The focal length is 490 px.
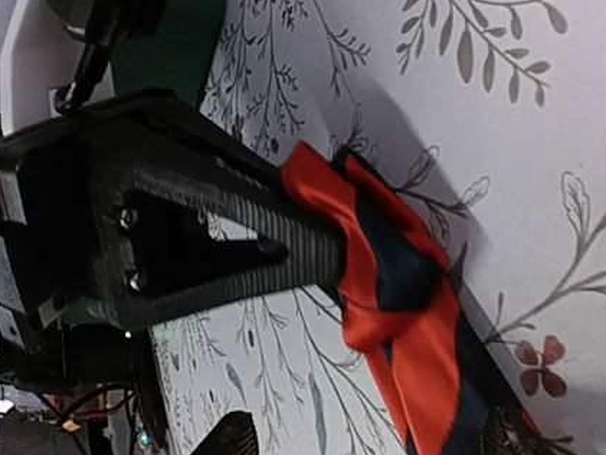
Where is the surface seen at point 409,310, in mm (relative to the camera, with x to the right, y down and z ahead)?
(24, 19, 111)

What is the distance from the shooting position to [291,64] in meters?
0.20

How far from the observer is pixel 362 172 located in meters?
0.13

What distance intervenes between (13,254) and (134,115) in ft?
0.20

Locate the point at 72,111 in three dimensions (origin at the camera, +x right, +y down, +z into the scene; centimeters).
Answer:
(-7.9, -3.7, 15.2)

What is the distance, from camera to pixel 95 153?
0.13 m

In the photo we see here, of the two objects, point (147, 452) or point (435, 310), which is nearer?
point (435, 310)

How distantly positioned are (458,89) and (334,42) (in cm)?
6.9

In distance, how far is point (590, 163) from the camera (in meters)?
0.08

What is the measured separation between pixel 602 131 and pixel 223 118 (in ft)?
0.72

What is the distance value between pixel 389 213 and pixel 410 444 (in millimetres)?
60

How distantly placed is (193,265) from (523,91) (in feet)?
0.37

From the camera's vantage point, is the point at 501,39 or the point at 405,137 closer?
the point at 501,39

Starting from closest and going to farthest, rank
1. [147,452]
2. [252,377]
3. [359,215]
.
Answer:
1. [359,215]
2. [252,377]
3. [147,452]

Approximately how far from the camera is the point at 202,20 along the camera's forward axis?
0.926 feet

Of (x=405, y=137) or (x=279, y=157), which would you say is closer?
(x=405, y=137)

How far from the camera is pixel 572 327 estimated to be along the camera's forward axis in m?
0.08

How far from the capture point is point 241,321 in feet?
0.77

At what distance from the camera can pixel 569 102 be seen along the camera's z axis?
0.09 metres

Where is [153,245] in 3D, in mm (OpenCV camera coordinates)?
(-46, 6, 147)

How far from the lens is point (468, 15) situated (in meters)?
0.11

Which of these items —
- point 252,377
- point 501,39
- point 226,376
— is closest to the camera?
point 501,39

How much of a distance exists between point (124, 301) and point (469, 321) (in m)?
0.10
